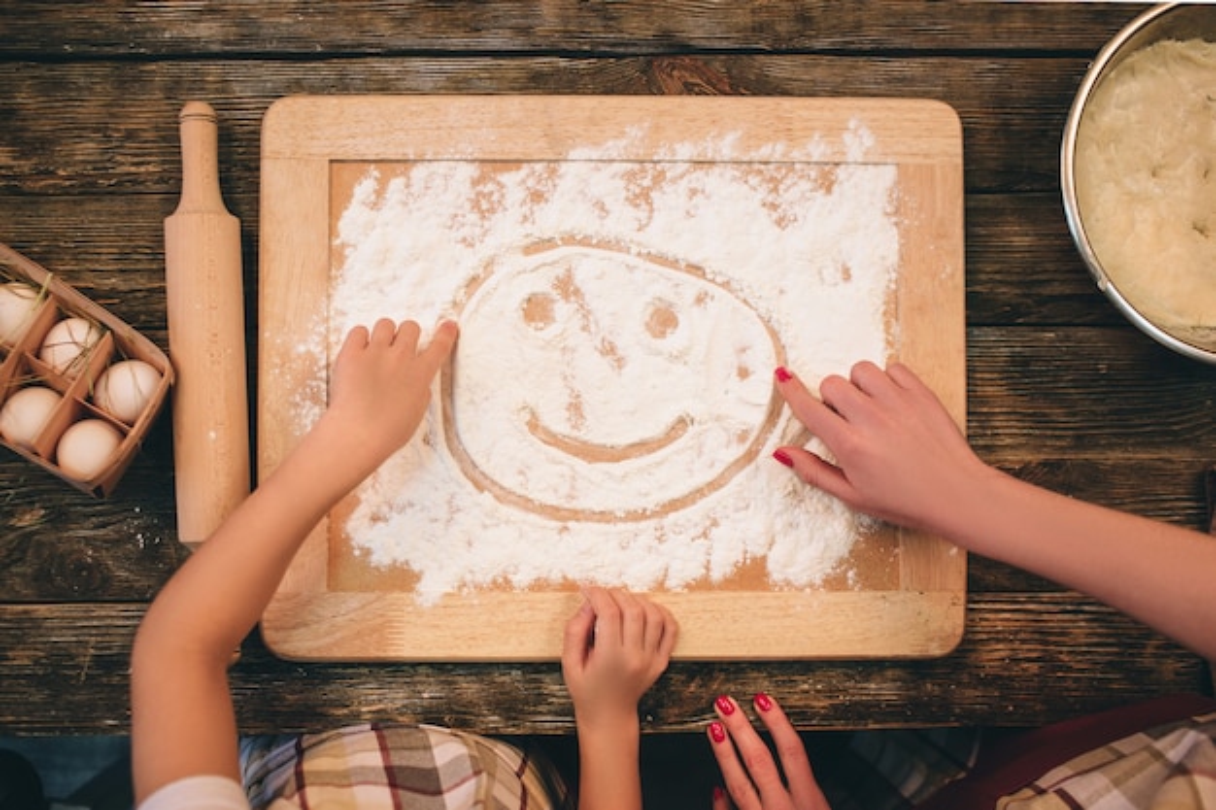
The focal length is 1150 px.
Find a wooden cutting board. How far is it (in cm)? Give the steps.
Position in the image: (647, 136)
Opposite edges: (263, 335), (962, 387)
Size in the image = sqrt((962 - 263)^2 + (387 - 335)^2) = 701 px
Actual size ≈ 51.5 cm
Distance = focal length * actual size / size in the image = 1150 * 51.5 / 701 = 84.5 cm
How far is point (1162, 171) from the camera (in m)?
0.847
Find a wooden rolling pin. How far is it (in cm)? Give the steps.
Position in the image: (204, 338)
Opposite edges: (201, 101), (208, 533)
Size in the image = sqrt((208 - 201)^2 + (533 - 101)^2) = 432 px
Actual size ≈ 30.7 cm
Distance = focal length * actual size / size in the image = 1150 * 30.7 / 432 = 81.7 cm
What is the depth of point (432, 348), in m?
0.832
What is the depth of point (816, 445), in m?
0.857
